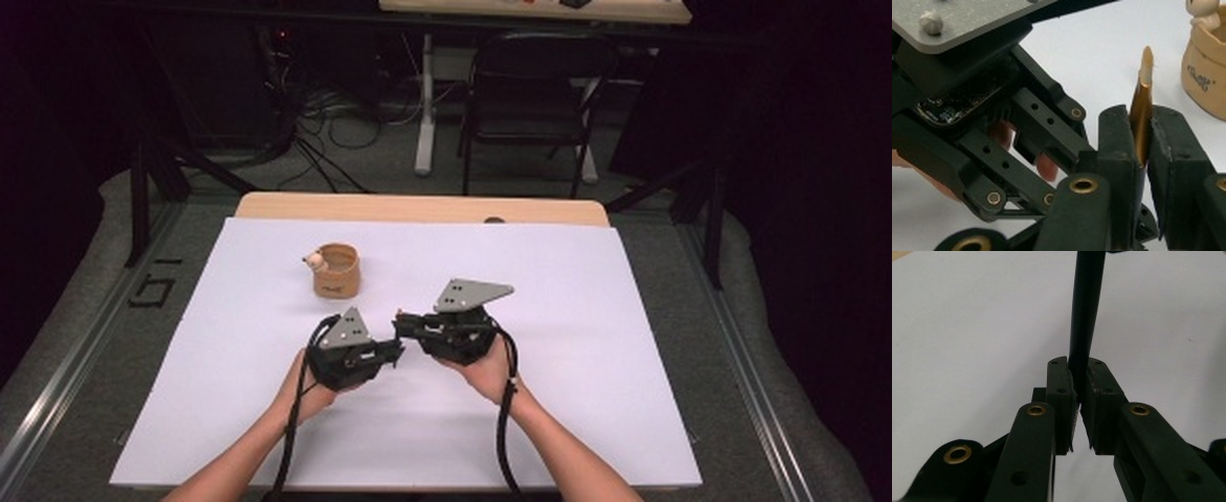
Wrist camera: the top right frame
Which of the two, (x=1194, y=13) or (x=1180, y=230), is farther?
(x=1194, y=13)

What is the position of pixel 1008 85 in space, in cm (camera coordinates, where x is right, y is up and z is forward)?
(-2.4, 2.0, 16.8)

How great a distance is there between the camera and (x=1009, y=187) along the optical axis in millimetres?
150

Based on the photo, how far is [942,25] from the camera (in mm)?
111

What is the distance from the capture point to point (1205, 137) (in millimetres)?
270

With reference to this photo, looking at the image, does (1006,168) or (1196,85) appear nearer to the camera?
(1006,168)

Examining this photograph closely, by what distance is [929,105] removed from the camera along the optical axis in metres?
0.15

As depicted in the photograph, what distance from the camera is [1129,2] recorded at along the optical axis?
19.06 inches

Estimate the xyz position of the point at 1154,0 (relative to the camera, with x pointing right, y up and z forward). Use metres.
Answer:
(0.142, 0.186, 0.478)

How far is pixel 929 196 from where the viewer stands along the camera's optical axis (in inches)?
11.10

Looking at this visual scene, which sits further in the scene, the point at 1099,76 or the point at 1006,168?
the point at 1099,76

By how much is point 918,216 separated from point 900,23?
0.20 metres

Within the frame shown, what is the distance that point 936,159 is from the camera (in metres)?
0.14

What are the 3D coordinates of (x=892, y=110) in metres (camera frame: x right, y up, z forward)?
(-0.064, 0.006, 0.142)

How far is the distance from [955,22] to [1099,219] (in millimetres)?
84

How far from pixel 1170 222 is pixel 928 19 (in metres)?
0.09

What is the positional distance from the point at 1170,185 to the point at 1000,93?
0.354 feet

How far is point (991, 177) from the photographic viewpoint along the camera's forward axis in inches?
5.95

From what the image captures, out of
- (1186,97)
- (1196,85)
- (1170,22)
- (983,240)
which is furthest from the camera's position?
(1170,22)

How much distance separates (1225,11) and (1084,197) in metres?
0.28

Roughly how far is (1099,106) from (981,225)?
0.15 metres

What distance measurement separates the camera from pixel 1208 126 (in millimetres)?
278

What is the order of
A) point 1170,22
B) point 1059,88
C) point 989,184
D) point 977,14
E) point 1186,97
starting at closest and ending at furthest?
point 977,14
point 989,184
point 1059,88
point 1186,97
point 1170,22
